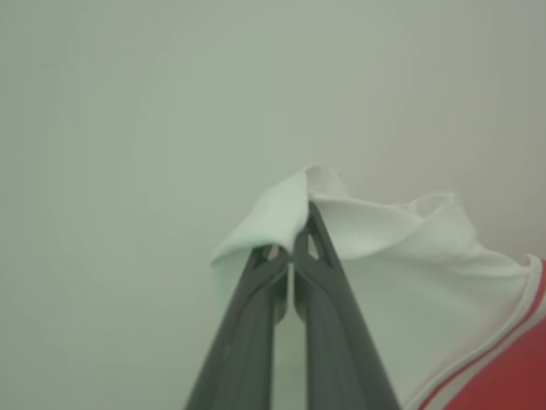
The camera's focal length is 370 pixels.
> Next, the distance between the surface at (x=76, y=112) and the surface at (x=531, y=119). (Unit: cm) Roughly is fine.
38 centimetres
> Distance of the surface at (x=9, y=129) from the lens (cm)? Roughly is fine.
26 centimetres
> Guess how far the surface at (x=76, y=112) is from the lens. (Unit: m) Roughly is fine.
0.27 metres
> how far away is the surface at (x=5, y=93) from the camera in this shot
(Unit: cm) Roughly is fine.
26 centimetres
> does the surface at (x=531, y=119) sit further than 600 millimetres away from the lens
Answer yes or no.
No
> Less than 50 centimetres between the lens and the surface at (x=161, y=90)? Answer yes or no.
Yes
